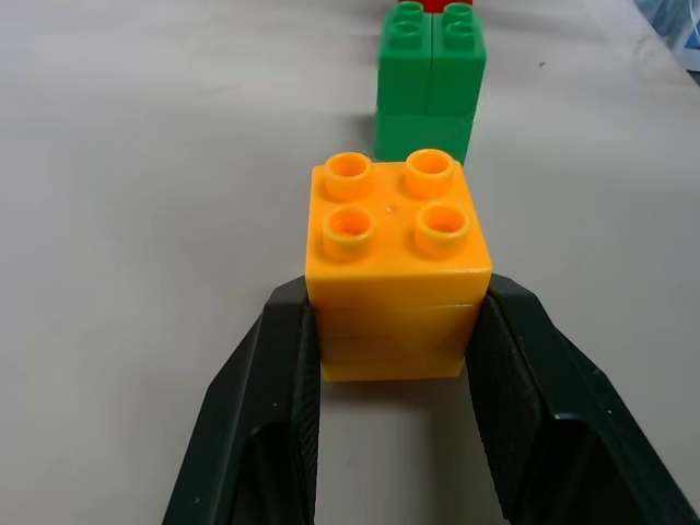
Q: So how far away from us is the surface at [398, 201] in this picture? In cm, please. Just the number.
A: 8.6
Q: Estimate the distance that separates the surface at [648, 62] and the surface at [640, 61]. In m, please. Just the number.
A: 0.003
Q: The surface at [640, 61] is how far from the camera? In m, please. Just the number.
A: 0.198
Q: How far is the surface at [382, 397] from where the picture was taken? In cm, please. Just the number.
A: 8.8
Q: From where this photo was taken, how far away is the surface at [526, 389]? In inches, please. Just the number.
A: 2.4
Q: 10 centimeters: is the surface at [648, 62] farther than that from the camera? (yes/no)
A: yes
